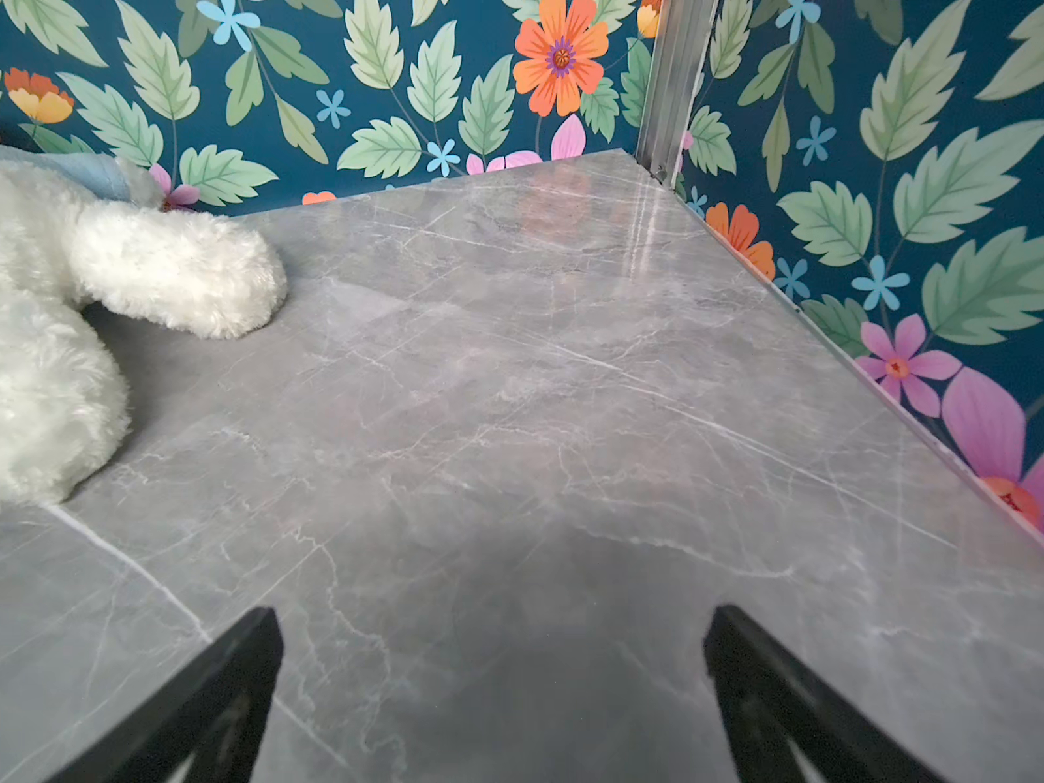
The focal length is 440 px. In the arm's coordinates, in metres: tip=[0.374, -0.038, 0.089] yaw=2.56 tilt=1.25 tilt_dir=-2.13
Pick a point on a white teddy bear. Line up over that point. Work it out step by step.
White teddy bear: pixel (4, 305)
Spot straight below the gripper: (500, 715)
Error right in the picture: about -0.222 m
Error up in the picture: about 0.133 m
Picture right, in the arm's axes = (cos(yaw), sin(yaw)) = (cos(2.56), sin(2.56)) = (-0.836, 0.549)
Picture up, in the arm's axes = (-sin(yaw), cos(yaw)) = (-0.549, -0.836)
Move = error right * picture right + error up * picture up = -0.222 * (-0.836, 0.549) + 0.133 * (-0.549, -0.836) = (0.113, -0.233) m
Goal = tip + move = (0.374, -0.038) + (0.113, -0.233) = (0.487, -0.271) m
Distance to move = sqrt(0.113^2 + (-0.233)^2) = 0.259 m
Lined up already (within 0.02 m)? 0.259 >= 0.02, so no
